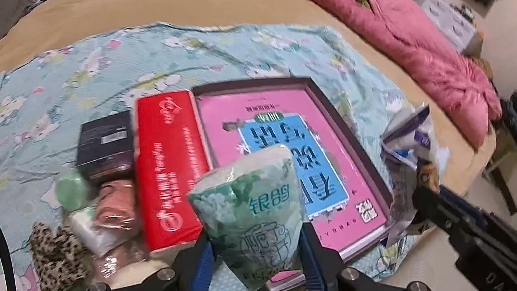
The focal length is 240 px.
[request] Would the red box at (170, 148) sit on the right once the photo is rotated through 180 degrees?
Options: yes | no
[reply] yes
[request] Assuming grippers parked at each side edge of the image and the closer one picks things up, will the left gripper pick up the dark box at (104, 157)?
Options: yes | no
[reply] yes
